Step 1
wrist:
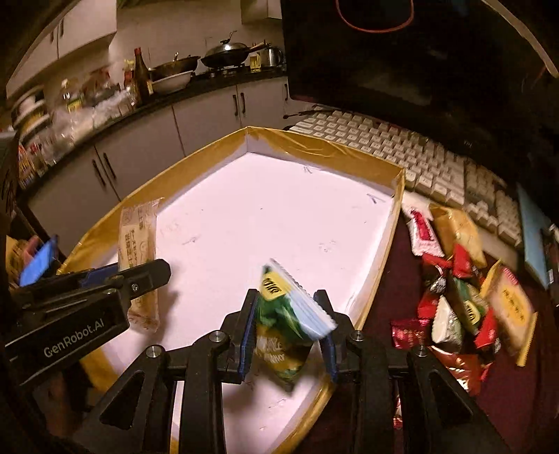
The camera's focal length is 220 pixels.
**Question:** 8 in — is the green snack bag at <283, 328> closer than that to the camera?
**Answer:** yes

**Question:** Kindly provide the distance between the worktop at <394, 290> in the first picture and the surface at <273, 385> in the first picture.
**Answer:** 4.5 in

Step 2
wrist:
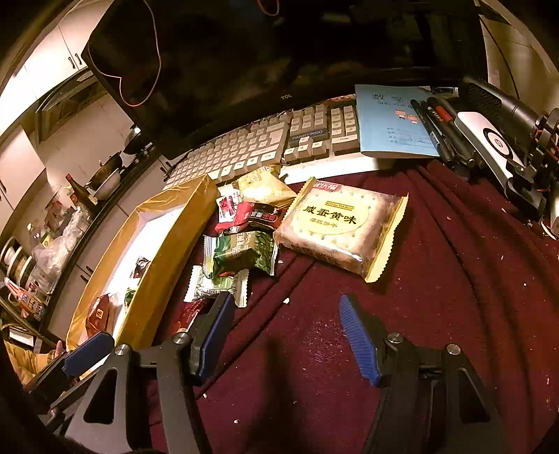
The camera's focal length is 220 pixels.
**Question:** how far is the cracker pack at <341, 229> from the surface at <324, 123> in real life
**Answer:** 7.4 in

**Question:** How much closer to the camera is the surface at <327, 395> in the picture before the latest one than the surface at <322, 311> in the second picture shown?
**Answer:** 2.3 in

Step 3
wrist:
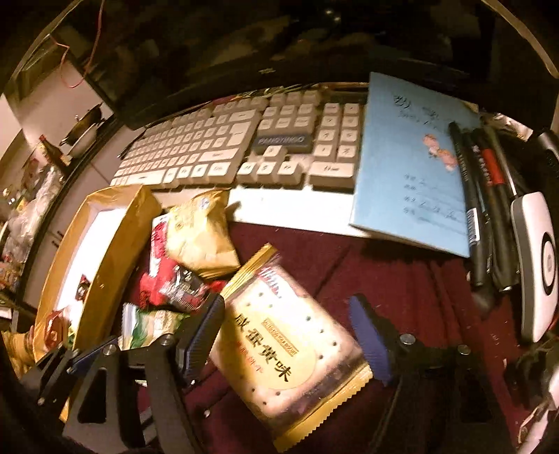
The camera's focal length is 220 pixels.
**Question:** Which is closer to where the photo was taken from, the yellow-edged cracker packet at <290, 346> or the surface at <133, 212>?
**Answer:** the yellow-edged cracker packet at <290, 346>

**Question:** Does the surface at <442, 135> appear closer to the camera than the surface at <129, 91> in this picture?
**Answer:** yes

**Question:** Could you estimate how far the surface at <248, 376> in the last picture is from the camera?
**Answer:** 3.7 in

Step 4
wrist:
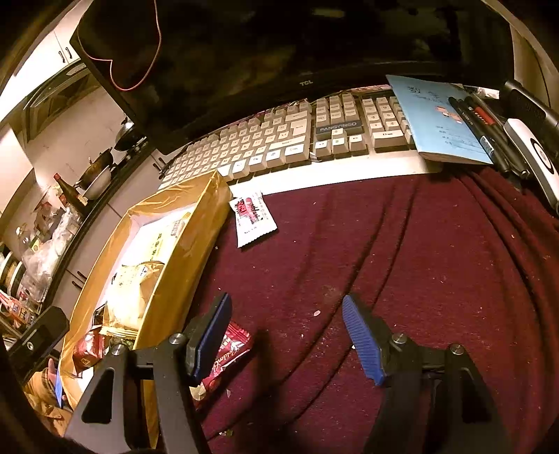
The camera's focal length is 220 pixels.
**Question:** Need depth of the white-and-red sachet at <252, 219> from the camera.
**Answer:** 7.6 in

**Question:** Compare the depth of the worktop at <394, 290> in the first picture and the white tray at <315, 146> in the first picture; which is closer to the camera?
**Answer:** the worktop

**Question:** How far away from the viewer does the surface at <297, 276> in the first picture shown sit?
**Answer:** 6.3 in

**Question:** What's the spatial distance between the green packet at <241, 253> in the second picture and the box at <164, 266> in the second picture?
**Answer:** 3.8 in

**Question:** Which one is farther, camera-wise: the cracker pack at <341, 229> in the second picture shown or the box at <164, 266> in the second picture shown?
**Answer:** the box

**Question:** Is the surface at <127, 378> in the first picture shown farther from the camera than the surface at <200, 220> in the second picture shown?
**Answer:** no

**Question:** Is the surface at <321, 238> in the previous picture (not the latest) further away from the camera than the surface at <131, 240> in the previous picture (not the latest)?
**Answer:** no

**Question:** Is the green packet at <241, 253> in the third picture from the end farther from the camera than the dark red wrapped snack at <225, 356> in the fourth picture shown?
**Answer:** yes

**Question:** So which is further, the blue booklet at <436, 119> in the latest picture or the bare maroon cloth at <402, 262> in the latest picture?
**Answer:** the blue booklet

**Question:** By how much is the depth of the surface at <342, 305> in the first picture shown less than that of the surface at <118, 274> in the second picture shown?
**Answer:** 5.8 in

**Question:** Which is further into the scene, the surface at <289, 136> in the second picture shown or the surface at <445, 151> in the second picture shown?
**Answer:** the surface at <289, 136> in the second picture shown

